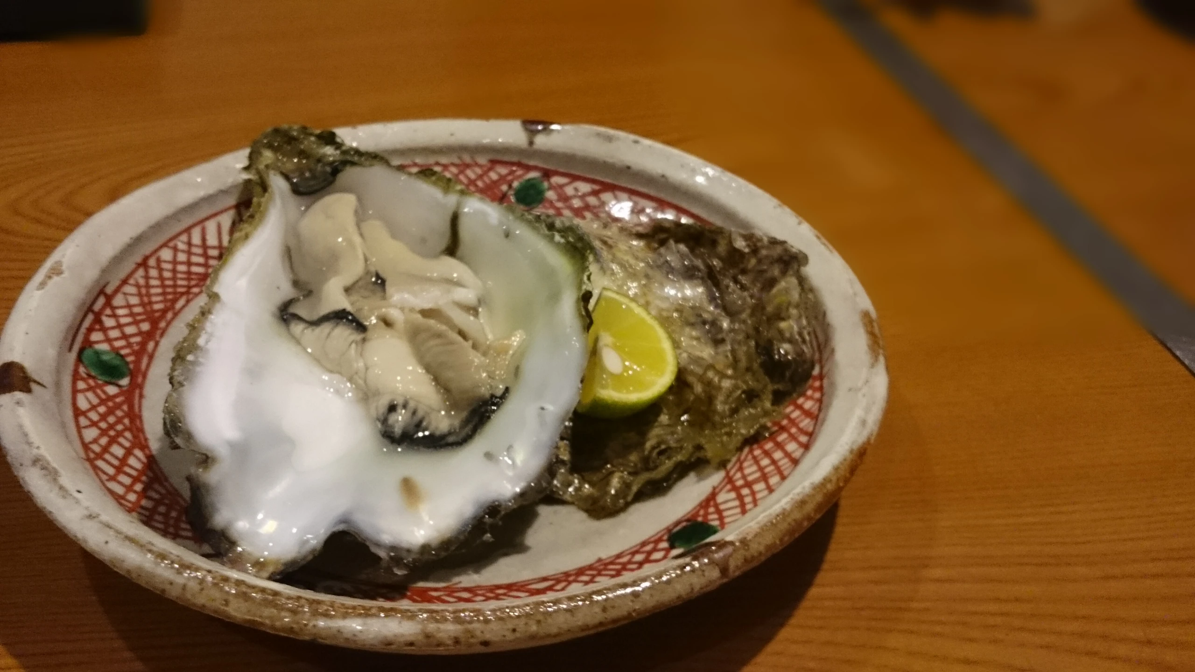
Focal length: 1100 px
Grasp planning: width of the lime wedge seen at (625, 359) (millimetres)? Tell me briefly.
Something like 28 mm.
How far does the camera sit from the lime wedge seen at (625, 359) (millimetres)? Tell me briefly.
266 mm.
